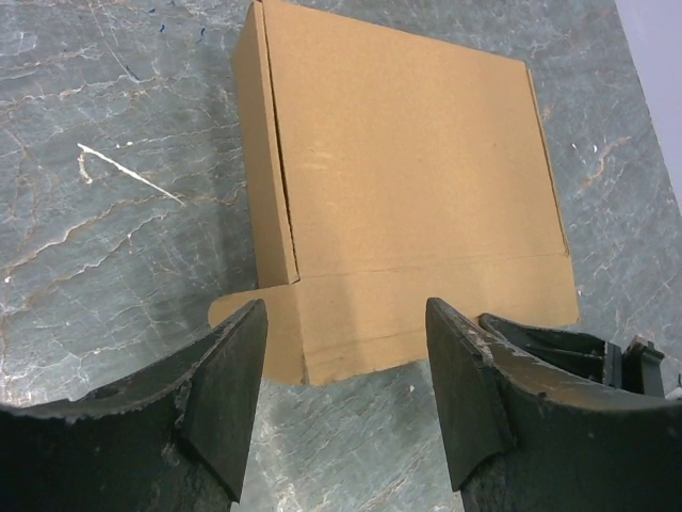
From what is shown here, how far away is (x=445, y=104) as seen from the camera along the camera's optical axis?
0.32m

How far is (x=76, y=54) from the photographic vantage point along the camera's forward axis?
256 millimetres

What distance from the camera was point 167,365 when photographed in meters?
0.09

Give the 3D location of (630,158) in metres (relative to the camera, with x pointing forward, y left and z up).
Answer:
(0.576, -0.396, 0.135)

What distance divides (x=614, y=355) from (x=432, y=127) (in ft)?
0.63

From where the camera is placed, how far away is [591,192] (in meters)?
0.51

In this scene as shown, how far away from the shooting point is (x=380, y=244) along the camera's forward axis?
262 mm

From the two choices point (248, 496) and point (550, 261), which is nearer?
point (248, 496)

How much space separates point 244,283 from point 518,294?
20.3cm

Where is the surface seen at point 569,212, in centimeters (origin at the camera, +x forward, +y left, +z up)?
(48.0, -25.8, 4.9)

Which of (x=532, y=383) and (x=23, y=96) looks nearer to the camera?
(x=532, y=383)

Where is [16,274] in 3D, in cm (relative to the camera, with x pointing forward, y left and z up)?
(22.1, 17.8, -1.0)

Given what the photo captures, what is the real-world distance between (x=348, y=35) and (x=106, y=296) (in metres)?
0.23

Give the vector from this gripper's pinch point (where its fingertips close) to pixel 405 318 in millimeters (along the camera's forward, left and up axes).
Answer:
(112, -39, -20)

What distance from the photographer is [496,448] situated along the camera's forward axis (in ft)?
0.26

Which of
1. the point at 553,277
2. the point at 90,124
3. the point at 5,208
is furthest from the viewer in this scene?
the point at 553,277

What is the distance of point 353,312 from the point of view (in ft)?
0.80

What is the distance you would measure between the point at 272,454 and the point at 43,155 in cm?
22.8

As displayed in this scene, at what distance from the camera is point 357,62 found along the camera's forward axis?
0.918 ft

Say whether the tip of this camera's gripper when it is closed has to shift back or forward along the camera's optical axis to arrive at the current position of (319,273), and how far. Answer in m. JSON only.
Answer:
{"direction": "forward", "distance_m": 0.088}

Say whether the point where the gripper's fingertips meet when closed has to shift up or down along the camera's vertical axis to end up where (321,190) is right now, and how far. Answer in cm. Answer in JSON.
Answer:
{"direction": "up", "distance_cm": 5.8}

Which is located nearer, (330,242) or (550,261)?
(330,242)

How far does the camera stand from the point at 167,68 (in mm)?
282

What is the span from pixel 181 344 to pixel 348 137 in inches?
6.53

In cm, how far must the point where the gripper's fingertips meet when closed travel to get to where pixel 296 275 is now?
8.6

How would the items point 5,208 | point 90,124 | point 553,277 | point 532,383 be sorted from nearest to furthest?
point 532,383 < point 5,208 < point 90,124 < point 553,277
